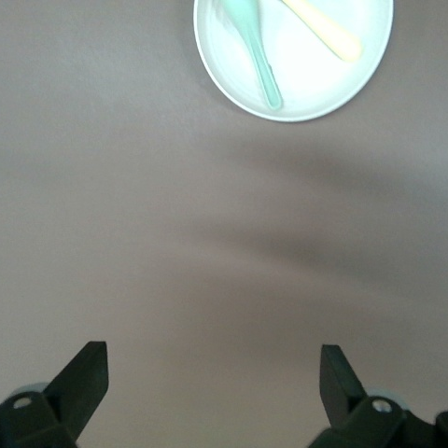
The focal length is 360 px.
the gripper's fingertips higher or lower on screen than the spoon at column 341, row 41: Lower.
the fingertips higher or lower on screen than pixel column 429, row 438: Higher.
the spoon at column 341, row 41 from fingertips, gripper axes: Right: 12.1cm, up: 24.1cm and forward: 24.2cm.
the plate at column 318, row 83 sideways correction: Right: 10.0cm.
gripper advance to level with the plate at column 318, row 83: 25.5cm.
